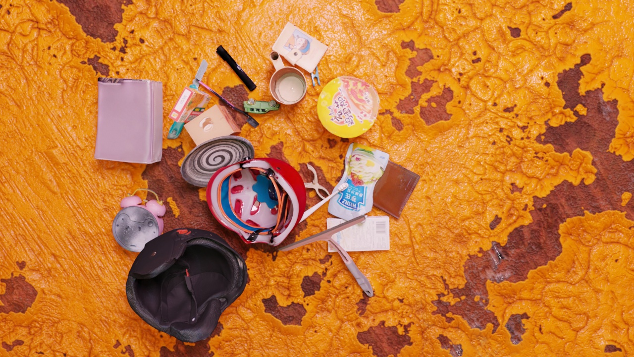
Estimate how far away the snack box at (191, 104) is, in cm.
105.3
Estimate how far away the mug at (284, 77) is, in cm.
106.6
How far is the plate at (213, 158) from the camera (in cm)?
107.7
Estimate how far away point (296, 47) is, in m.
1.078
